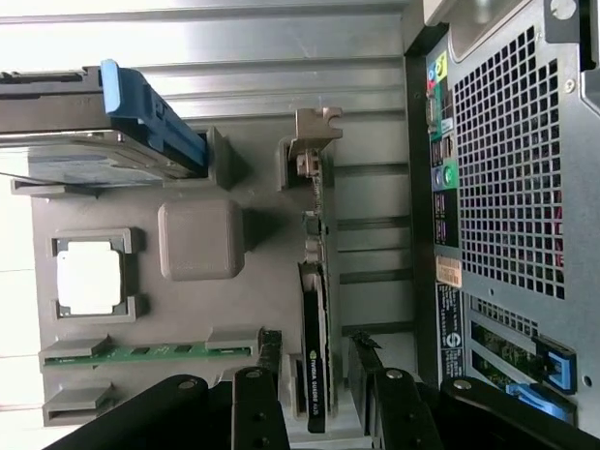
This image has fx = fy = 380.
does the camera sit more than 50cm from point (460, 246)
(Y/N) N
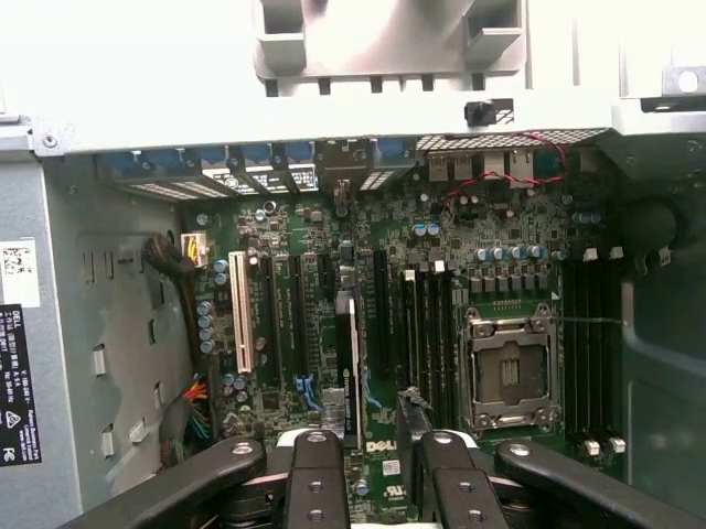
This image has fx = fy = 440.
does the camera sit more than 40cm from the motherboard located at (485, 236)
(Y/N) N
